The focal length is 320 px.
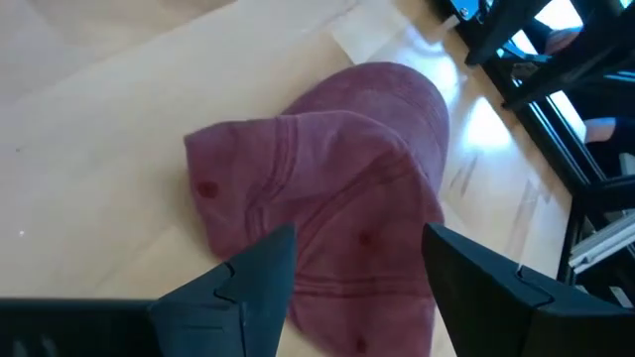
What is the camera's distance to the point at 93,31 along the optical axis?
0.577 feet

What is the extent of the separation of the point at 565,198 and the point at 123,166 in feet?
1.678

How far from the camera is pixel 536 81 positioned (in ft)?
0.650

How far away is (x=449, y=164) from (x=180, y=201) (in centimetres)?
24.9

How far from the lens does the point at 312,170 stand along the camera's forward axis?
0.567 feet

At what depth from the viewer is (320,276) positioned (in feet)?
0.639

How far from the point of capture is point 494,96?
1.310ft

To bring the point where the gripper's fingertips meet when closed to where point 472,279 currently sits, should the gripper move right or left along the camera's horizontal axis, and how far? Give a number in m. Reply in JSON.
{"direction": "right", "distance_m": 0.023}

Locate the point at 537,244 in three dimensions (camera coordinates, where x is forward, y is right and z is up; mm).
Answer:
(364, 247, -72)

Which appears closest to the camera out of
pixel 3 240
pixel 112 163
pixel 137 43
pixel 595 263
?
pixel 3 240

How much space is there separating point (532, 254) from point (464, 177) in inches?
4.99

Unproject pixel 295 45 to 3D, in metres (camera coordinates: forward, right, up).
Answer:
(0.250, -0.020, 0.107)

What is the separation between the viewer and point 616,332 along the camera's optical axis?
0.126 feet

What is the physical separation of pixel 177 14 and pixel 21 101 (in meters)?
0.101

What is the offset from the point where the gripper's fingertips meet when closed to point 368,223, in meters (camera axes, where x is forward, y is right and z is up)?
(0.089, 0.019, -0.007)

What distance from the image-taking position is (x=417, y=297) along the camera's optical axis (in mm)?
192

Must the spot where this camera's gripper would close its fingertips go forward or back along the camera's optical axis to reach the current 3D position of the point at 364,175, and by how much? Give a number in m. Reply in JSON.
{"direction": "forward", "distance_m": 0.080}

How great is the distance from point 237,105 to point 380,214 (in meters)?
0.116

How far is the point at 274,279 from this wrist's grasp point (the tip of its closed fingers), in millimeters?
36

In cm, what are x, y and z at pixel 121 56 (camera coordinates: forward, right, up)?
(18.0, -11.3, 7.1)

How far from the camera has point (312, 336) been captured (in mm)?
195

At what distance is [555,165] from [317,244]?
40.3cm

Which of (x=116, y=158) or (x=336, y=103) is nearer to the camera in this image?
(x=116, y=158)

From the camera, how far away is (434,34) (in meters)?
0.362

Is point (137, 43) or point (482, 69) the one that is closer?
point (137, 43)

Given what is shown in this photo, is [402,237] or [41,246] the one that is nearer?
[41,246]

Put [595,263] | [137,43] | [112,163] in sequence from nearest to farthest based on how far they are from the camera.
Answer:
1. [112,163]
2. [137,43]
3. [595,263]
